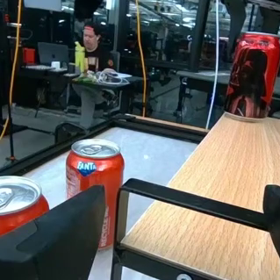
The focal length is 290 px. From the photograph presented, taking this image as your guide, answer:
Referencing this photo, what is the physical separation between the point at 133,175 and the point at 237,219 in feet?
1.411

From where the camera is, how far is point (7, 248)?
62 millimetres

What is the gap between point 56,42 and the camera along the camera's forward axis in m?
2.766

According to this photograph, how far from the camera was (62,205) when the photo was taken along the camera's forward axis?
8.7 cm

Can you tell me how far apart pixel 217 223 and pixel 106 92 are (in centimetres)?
239.6

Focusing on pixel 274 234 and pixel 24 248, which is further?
pixel 274 234

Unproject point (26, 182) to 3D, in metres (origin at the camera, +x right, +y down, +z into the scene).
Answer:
(-0.091, 0.034, 0.233)

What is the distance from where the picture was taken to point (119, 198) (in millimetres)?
124

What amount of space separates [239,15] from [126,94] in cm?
203.6

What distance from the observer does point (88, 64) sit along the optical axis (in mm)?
2622

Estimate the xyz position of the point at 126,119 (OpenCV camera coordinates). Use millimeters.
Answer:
(-40, -60, 852)

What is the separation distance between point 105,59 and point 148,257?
8.809 ft

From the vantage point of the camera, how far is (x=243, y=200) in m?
0.193

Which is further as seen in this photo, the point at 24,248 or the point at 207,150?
the point at 207,150

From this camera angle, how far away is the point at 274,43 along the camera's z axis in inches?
14.62

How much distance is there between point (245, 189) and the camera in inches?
8.21

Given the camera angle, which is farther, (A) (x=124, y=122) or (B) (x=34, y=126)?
(B) (x=34, y=126)
